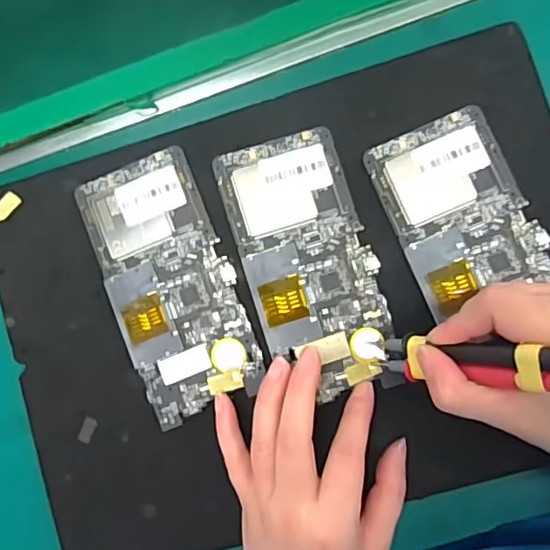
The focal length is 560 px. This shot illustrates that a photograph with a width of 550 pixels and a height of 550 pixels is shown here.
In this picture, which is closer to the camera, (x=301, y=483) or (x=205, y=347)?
(x=301, y=483)

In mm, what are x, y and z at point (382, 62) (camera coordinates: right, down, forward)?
(65, -129, 341)

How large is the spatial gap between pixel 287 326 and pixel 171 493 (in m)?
0.12

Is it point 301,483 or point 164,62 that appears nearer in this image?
point 301,483

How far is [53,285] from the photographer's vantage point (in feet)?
1.15

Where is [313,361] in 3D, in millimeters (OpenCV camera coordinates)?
(20, 45, 293)

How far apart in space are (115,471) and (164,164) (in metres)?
0.19

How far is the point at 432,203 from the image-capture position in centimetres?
32.2

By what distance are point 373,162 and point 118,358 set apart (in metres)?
0.19

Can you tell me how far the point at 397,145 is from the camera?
33.0 centimetres

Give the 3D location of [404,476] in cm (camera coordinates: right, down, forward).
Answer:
(7.1, 11.1, 30.8)

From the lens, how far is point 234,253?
1.080ft

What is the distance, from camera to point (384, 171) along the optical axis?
0.33m

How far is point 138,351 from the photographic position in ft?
1.09

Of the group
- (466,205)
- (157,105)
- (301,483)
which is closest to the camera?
(301,483)

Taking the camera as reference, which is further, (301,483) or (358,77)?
(358,77)

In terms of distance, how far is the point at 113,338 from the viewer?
13.39 inches

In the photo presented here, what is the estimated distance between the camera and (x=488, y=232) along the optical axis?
0.32 m

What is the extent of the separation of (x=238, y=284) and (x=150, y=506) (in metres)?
0.14

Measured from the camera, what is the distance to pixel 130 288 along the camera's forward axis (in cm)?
33.5

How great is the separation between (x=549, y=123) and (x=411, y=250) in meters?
0.11

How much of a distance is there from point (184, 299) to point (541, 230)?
20.8cm

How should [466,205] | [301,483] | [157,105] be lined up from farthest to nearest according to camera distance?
1. [157,105]
2. [466,205]
3. [301,483]
